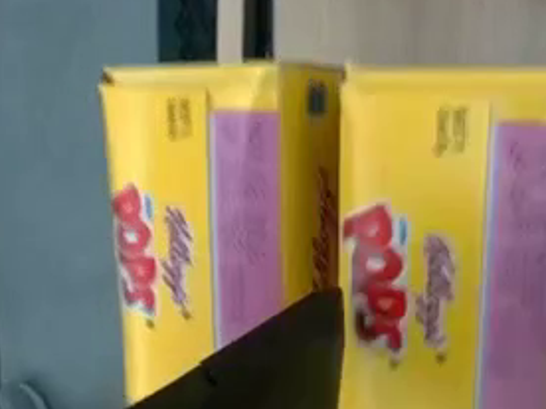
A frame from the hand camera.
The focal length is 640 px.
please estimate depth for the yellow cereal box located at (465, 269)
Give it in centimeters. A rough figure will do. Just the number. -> 10
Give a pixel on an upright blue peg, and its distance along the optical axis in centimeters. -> No upright blue peg in view
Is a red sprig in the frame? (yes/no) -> No
